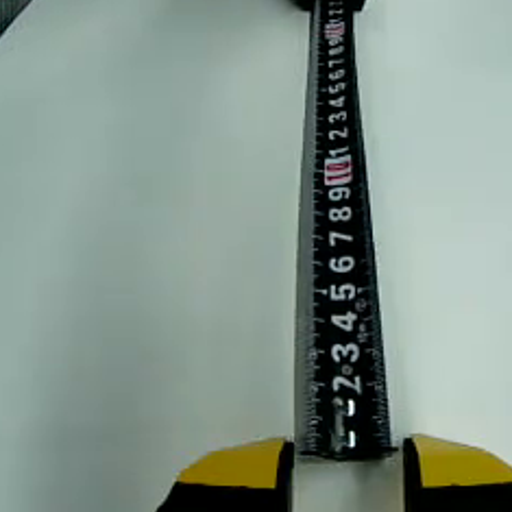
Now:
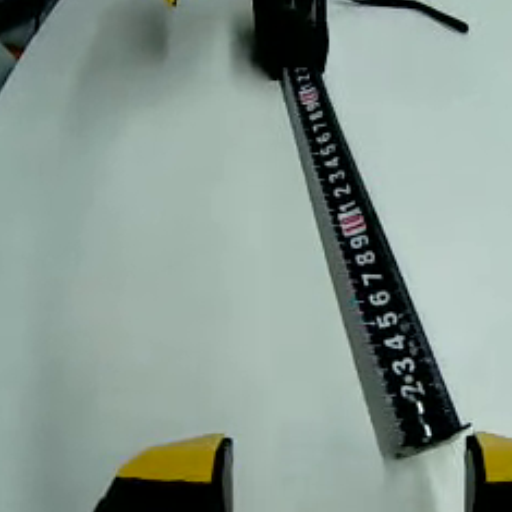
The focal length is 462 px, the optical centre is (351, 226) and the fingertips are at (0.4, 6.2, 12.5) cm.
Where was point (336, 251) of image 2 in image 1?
[310, 200]
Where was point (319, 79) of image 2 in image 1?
[351, 15]
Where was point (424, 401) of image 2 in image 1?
[358, 401]
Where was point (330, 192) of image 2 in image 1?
[324, 133]
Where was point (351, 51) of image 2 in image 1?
out of view
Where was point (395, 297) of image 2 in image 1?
[359, 267]
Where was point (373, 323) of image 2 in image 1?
[325, 292]
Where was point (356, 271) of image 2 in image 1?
[324, 226]
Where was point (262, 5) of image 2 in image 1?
out of view
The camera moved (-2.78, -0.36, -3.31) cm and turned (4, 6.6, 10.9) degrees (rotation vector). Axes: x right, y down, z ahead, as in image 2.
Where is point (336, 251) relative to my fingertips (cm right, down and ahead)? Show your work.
Same point in image 1: (310, 200)
Lens distortion: small
Corrected for the turn = (310, 200) rotated by (-4, -6.6, -10.9) degrees = (255, 245)
Disparity in x = 255 - 336 = -81 px
Pixels from centre = 255 - 351 = -96 px
Depth = (focal length × move right - pixels from centre × move ahead) / disparity = (462 × (-2.78) - (-96) × (-3.31)) / (-81) = (-1284.36 - 317.76) / (-81) = -1602.12 / (-81) = 19.8 cm
Right of the camera = (x - centre x) × depth / focal length = (336 - 351) × 19.8 / 462 = -0.6 cm
Down from the camera = (y - centre y) × depth / focal length = (251 - 226) × 19.8 / 462 = 1.1 cm
Offset = (right, down, depth) - fingertips = (-0.6, 1.1, 19.8) - (0.4, 6.2, 12.5) = (-1.0, -5.1, 7.3) cm
Is that point where the fingertips would close? no
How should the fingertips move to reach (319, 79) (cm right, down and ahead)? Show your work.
Same point in image 1: (351, 15)
Lens distortion: noticeable, but triangulation still works here
Corrected for the turn = (351, 15) rotated by (-4, -6.6, -10.9) degrees = (262, 59)
Disparity in x = 262 - 319 = -57 px
Pixels from centre = 262 - 351 = -89 px
Depth = (focal length × move right - pixels from centre × move ahead) / disparity = (462 × (-2.78) - (-89) × (-3.31)) / (-57) = (-1284.36 - 294.59) / (-57) = -1578.95 / (-57) = 27.7 cm
Right of the camera ≈ -2.0 cm
Down from the camera ≈ -9.2 cm
Offset = (right, down, depth) - fingertips = (-2.0, -9.2, 27.7) - (0.4, 6.2, 12.5) = (-2.4, -15.4, 15.2) cm
Is that point where the fingertips would close? no
